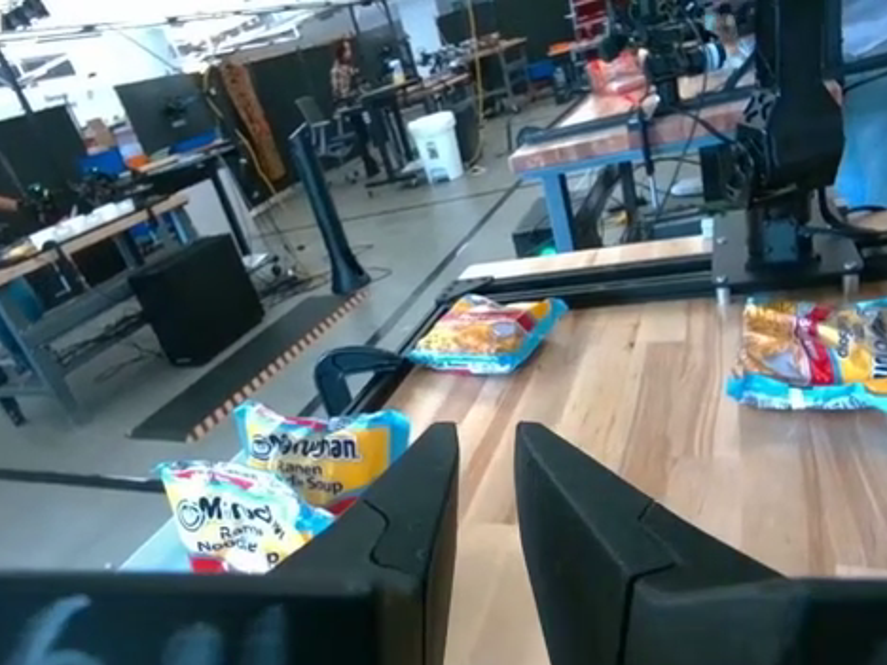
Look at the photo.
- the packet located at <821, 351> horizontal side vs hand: right
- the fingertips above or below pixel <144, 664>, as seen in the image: above
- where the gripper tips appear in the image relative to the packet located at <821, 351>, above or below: below
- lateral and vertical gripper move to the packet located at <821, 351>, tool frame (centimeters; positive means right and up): 26.1, -9.5
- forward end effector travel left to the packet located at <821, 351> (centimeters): 30.8
